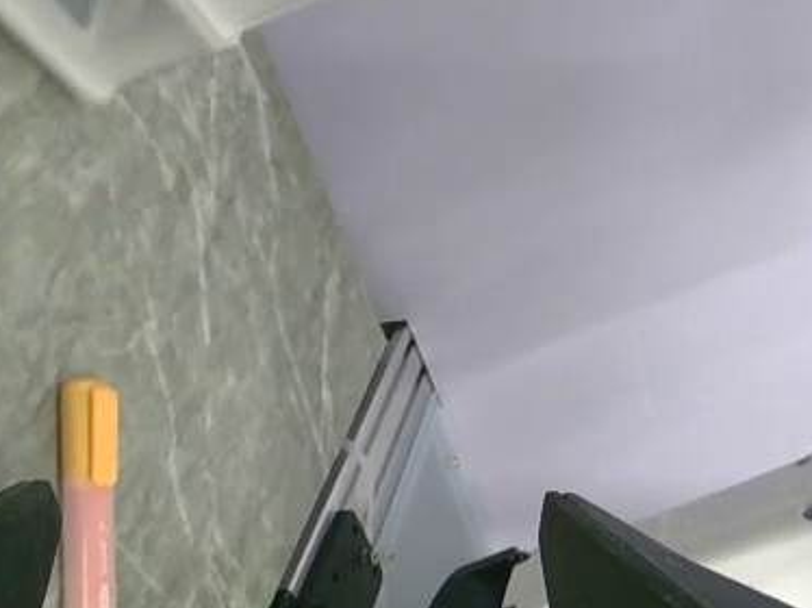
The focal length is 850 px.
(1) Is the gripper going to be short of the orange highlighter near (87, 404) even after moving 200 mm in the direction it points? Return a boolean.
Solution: False
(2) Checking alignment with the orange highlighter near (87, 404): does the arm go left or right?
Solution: left
